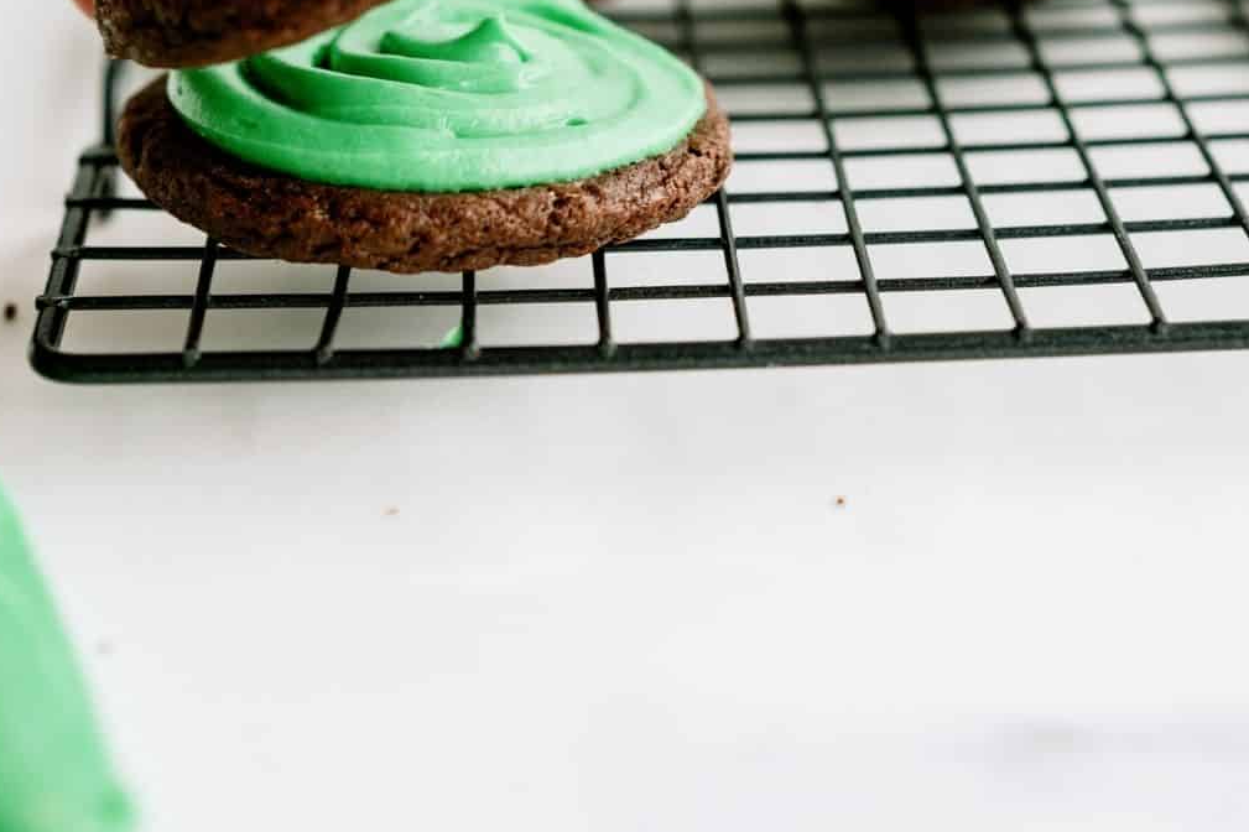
| distance the green frosting swirl at (452,93) to the chocolate cookie at (410,214) | 17 mm |
| the green frosting swirl at (452,93) depth | 362 mm |
| distance the point at (681,804) to the point at (620,774) | 7 mm |
| viewer distance to the chocolate cookie at (410,214) | 351 mm |
